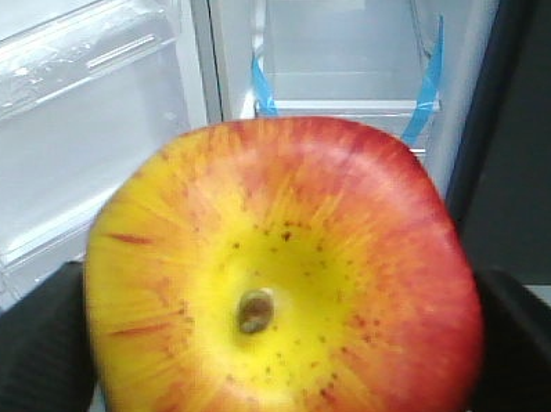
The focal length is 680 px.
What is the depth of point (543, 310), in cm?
10.2
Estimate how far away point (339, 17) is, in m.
1.304
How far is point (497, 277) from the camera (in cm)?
11.4
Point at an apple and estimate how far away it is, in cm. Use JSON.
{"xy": [283, 311], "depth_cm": 10.5}
